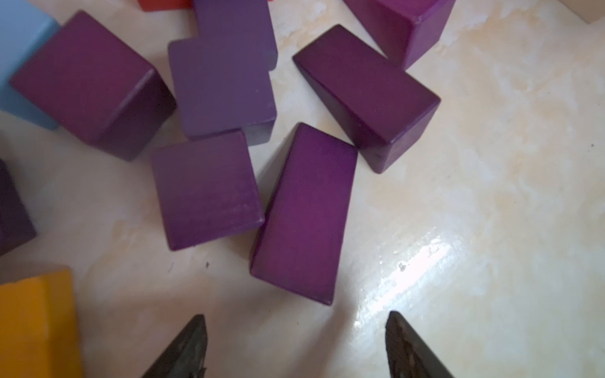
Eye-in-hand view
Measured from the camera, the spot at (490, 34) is 143 millimetres away.
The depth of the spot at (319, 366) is 114 millimetres.
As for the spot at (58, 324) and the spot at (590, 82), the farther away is the spot at (590, 82).
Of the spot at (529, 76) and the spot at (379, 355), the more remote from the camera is the spot at (529, 76).
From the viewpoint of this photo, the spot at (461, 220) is 131 millimetres away.
